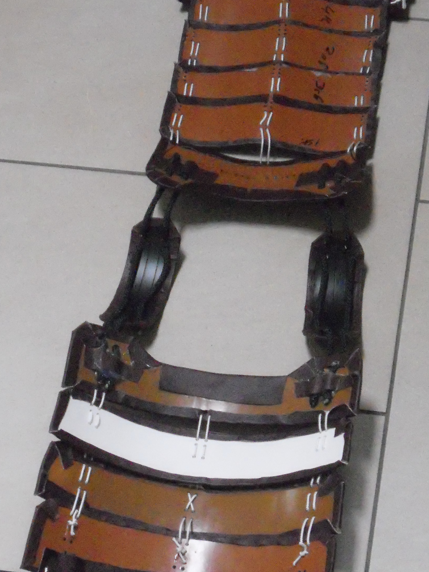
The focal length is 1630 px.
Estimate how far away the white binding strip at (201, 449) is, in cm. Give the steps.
Opposite edges: (58, 427), (342, 462)
Real size ~ 29.2 cm
Size in the image = sqrt((342 - 58)**2 + (462 - 427)**2) = 286 px
Distance from the camera = focal length * real size / size in the image = 1630 * 29.2 / 286 = 166.4 cm
